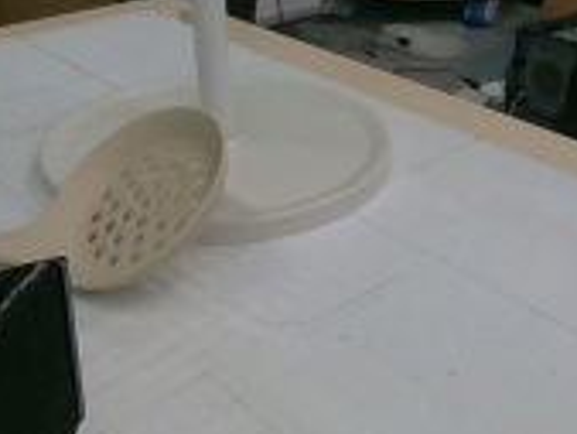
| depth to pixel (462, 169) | 44.2 cm |
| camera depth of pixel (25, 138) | 47.5 cm |
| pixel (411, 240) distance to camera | 37.4 cm |
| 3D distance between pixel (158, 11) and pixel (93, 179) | 39.5 cm |
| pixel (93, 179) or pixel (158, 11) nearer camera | pixel (93, 179) |
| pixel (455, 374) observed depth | 28.8 cm |
